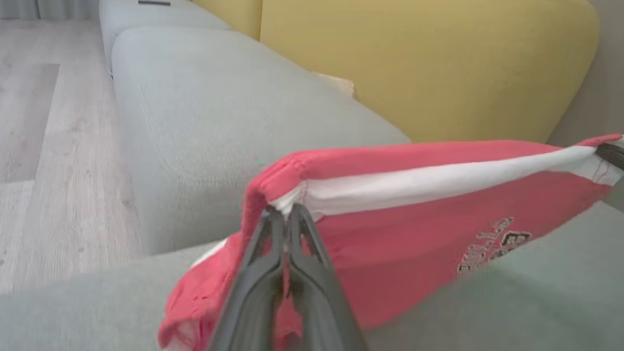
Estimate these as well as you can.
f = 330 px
Give me the direct distance from the sofa located at <204, 105> to point <355, 96>. Report lengths in centimeters.
47.5 cm

Range to the sofa located at <204, 105>? Report lengths in centimeters.
64.0 cm

How far does point <152, 24> sit from point <5, 244>? Report lengths in centimeters.
95.1 cm

Distance from point <423, 10> to point <559, 137>? Report lengths in centimeters.
44.8 cm

Give me the range from the camera to point <389, 30>. Report lengths in centimeters.
83.4 cm

Point <5, 244> vs point <559, 137>: is the first one farther from the camera? True or false?
False

